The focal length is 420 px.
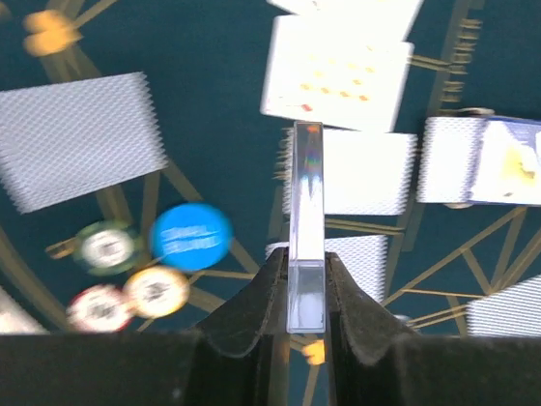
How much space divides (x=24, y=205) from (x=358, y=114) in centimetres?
22.9

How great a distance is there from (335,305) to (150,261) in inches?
9.32

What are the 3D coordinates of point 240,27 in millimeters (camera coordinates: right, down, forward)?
(-18, -109, 264)

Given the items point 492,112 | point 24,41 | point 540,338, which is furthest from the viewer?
point 492,112

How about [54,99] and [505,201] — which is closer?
[54,99]

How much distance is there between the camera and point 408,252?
32.7cm

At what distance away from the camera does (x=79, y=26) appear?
257mm

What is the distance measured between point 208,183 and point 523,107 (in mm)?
241

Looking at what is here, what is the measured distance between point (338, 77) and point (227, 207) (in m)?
0.117

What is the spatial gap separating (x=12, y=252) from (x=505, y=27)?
0.373 meters

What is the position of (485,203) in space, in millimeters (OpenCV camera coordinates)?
(161, 0, 298)

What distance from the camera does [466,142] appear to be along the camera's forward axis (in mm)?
285

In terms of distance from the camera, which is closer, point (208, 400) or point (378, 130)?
point (208, 400)

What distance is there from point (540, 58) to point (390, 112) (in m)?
0.121

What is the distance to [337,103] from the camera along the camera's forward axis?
0.931 feet

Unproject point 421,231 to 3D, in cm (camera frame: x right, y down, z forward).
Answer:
(12.1, 2.3, 32.2)

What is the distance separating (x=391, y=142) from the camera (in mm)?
296

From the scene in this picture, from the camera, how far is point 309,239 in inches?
5.19

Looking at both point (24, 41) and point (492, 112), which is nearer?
point (24, 41)

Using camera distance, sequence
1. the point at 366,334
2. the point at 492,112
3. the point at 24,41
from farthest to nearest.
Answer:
the point at 492,112 > the point at 24,41 > the point at 366,334

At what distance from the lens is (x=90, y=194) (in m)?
0.288

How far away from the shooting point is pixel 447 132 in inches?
11.14

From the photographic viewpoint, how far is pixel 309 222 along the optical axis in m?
0.134
